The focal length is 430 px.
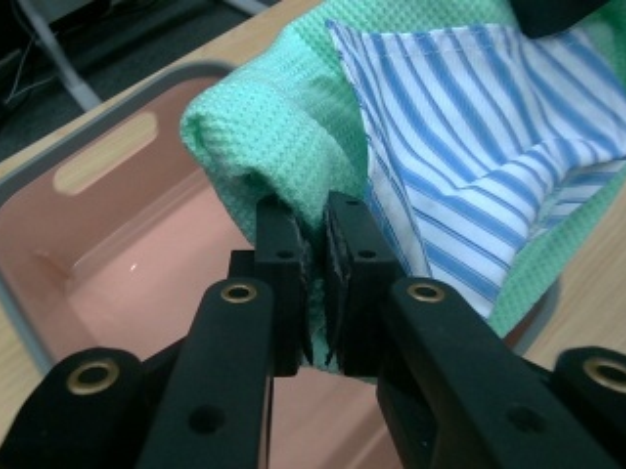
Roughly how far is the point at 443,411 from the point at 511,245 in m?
0.075

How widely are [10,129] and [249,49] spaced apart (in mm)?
1458

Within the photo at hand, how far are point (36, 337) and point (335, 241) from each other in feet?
0.560

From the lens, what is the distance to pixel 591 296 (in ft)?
0.881

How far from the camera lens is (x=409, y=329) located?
6.6 cm

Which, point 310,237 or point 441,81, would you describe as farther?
point 441,81

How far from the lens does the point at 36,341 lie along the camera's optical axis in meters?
0.185

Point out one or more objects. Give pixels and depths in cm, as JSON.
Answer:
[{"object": "green cloth", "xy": [278, 137], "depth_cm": 9.9}]

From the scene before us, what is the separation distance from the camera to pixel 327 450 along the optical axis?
0.227m

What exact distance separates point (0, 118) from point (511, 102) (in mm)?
1867

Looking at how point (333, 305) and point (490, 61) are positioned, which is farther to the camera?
point (490, 61)

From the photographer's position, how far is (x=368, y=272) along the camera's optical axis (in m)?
0.078

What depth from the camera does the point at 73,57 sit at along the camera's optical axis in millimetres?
1666

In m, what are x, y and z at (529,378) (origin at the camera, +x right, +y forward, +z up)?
(0.027, 0.056, -0.018)

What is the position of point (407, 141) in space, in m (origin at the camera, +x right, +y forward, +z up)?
(0.029, 0.135, 0.029)

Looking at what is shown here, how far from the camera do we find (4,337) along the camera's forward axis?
283 mm

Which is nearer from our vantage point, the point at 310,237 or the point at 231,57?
the point at 310,237

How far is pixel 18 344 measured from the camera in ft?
0.915
